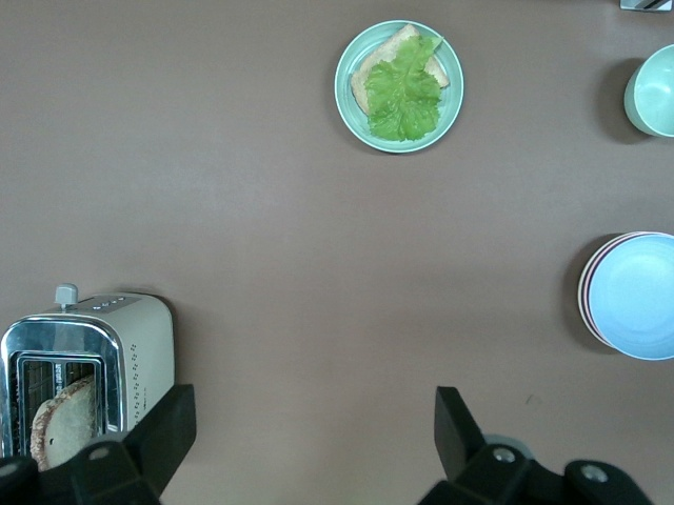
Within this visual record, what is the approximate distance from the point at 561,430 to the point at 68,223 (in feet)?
2.91

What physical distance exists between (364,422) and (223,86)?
0.59 m

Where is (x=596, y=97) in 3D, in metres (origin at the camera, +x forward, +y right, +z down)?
(0.643, 0.408, -0.254)

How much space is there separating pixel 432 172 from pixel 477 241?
13.4cm

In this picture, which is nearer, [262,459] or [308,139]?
[308,139]

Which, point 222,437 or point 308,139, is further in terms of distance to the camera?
point 222,437

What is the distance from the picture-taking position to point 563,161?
2.137 ft

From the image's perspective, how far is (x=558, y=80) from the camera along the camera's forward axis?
0.64 meters

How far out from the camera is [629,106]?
62.3 cm

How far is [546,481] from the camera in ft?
0.33

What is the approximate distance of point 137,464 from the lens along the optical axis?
4.34 inches

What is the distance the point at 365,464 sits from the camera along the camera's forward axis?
692 millimetres

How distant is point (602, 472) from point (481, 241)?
596mm

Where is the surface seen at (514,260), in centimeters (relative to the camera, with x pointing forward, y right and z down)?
(66.5, 28.4, 0.5)

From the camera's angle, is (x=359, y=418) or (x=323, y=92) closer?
(x=323, y=92)

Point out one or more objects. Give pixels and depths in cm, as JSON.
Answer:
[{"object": "blue plate", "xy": [634, 296], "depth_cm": 65.8}]

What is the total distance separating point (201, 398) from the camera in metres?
0.68

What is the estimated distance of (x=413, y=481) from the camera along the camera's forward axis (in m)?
0.69
